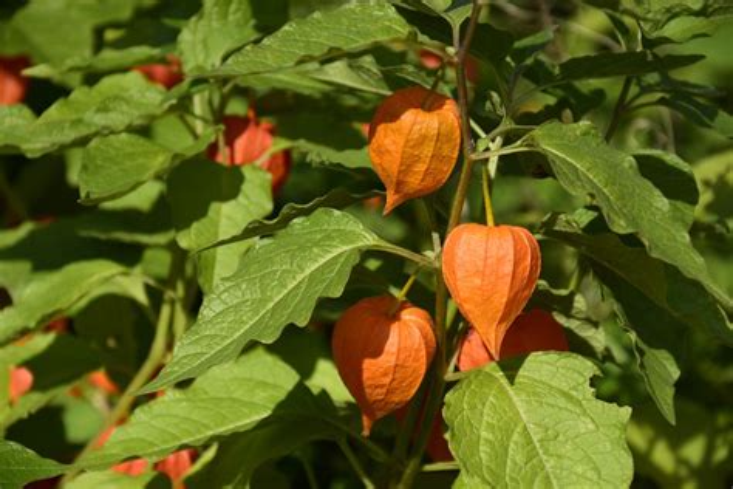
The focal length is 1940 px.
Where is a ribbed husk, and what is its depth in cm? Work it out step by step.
Location: (382, 355)
Edge pixels: (367, 435), (390, 296)
Apparent size = √((390 - 367)² + (435 - 296)²) = 141 px
True size ≈ 5.2 cm
Depth = focal length · true size / apparent size = 1940 · 5.2 / 141 = 71.5 cm
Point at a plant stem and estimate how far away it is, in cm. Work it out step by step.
Location: (152, 358)
Edge pixels: (62, 482), (183, 253)
Apparent size = √((183 - 62)² + (482 - 253)²) = 259 px
True size ≈ 12.2 cm
Depth = focal length · true size / apparent size = 1940 · 12.2 / 259 = 91.4 cm
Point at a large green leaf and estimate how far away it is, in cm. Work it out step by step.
Location: (214, 410)
Edge pixels: (78, 463), (300, 382)
Apparent size = √((300 - 78)² + (463 - 382)²) = 236 px
True size ≈ 9.7 cm
Depth = focal length · true size / apparent size = 1940 · 9.7 / 236 = 79.7 cm
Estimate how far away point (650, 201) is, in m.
0.67
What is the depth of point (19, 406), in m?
0.91
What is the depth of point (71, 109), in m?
0.89
